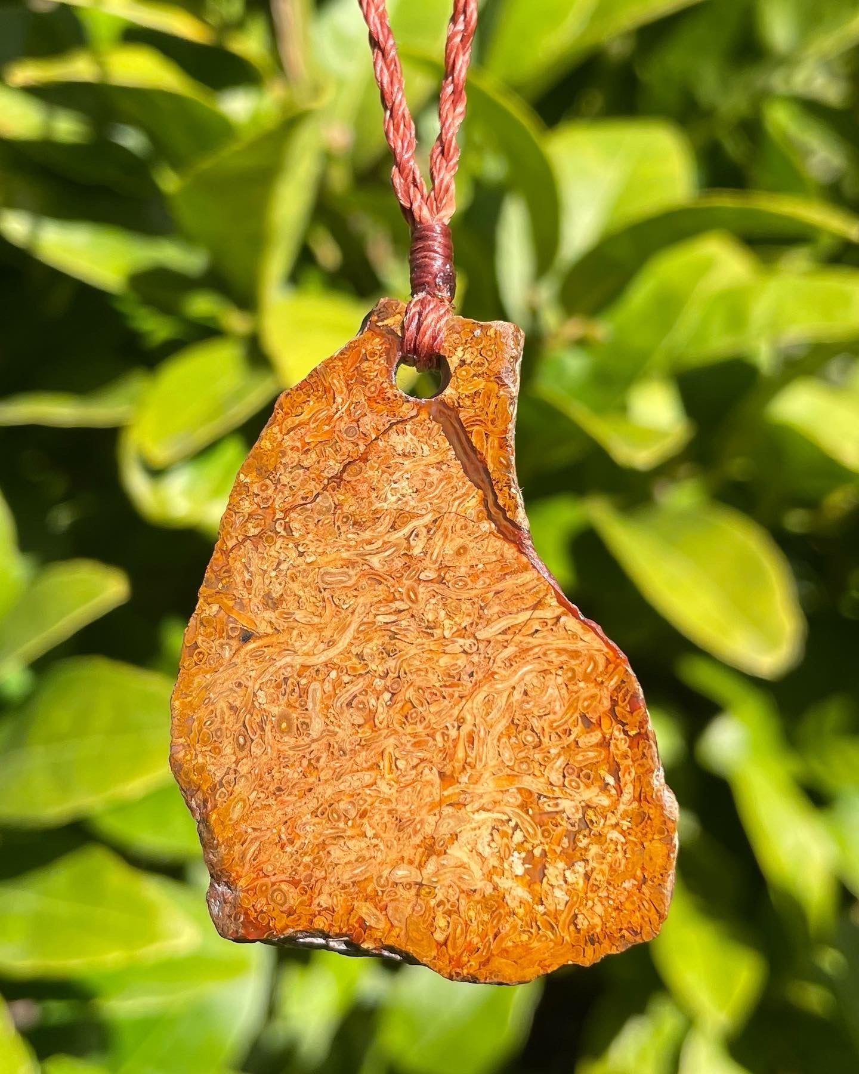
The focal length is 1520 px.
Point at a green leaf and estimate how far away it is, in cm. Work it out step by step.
Location: (766, 790)
Opposite edges: (701, 657), (830, 926)
Span in pixels = sqrt((830 - 701)^2 + (926 - 657)^2) = 298 px
Real span ≈ 3.8 cm
Depth = focal length * real span / span in pixels = 1520 * 3.8 / 298 = 19.4 cm
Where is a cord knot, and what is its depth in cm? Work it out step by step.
Location: (429, 292)
Opposite edges: (421, 369), (436, 221)
Span in pixels = sqrt((436 - 421)^2 + (369 - 221)^2) = 149 px
Real span ≈ 1.3 cm
Depth = focal length * real span / span in pixels = 1520 * 1.3 / 149 = 13.3 cm
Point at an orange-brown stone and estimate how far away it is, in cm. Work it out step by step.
Location: (413, 692)
Opposite edges: (333, 359), (483, 977)
Span in pixels = sqrt((483 - 333)^2 + (977 - 359)^2) = 636 px
Real span ≈ 5.5 cm
Depth = focal length * real span / span in pixels = 1520 * 5.5 / 636 = 13.1 cm
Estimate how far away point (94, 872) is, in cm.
17.9
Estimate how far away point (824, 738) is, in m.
0.205
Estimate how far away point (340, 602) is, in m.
0.135
